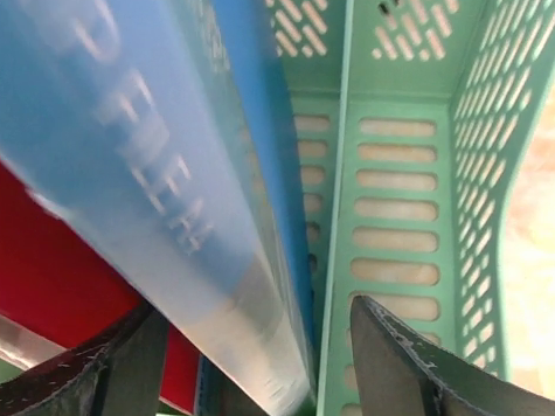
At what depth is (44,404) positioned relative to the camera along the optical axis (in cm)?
6.9

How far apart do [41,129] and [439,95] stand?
0.353 metres

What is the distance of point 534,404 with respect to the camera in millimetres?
73

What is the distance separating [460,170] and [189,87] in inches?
11.21

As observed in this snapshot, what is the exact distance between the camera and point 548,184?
0.358 meters

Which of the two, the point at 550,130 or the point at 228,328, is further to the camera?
the point at 550,130

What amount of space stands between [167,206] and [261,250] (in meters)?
0.041

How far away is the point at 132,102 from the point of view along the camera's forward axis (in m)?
0.068

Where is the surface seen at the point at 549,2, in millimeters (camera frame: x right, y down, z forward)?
(109, -82, 206)

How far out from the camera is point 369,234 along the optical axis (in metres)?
0.344

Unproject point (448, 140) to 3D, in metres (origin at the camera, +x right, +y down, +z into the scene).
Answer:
(0.125, -0.049, 0.374)

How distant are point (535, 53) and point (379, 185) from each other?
0.522 feet

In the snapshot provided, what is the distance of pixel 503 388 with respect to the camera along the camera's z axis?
0.081 meters

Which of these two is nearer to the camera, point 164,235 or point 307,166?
point 164,235

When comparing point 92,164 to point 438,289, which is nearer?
point 92,164

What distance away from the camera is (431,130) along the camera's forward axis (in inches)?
15.05

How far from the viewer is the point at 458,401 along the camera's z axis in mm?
71

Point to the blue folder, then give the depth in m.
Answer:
[162, 188], 0.081 m
